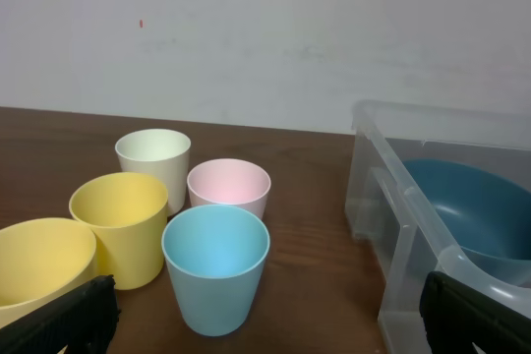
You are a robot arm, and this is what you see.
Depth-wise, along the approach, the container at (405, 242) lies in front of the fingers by 11.9 centimetres.
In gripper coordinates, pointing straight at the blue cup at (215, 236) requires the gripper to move down.
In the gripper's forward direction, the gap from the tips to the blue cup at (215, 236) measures 15.7 centimetres.
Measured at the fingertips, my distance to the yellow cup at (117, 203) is 26.1 centimetres.
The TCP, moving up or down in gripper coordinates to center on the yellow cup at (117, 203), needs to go 8.8 centimetres down.
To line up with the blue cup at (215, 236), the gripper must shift left.
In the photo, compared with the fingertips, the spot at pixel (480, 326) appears lower.
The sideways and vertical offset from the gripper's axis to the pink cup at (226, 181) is 4.2 centimetres to the left and 9.4 centimetres down.
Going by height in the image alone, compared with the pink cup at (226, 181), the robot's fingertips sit lower.
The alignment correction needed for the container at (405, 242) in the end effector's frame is 10.5 centimetres to the right and 7.3 centimetres down.
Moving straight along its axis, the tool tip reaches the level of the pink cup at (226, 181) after 25.9 centimetres.
